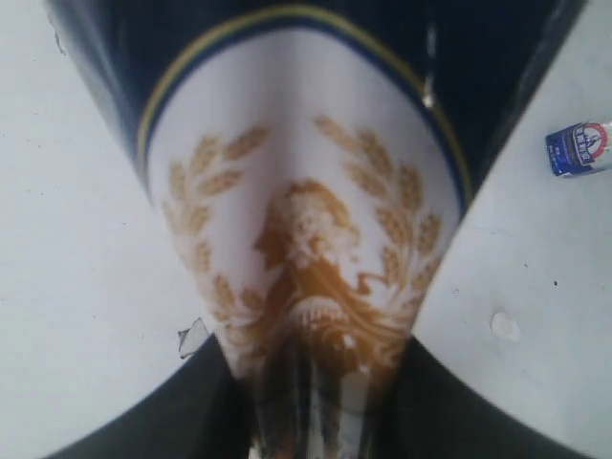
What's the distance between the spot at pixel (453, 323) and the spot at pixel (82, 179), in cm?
31.0
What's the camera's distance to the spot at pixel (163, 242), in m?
0.311
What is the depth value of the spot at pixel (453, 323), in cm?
40.4
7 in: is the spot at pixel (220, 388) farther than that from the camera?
no
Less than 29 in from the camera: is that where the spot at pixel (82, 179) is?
yes
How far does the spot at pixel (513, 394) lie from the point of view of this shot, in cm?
41.5
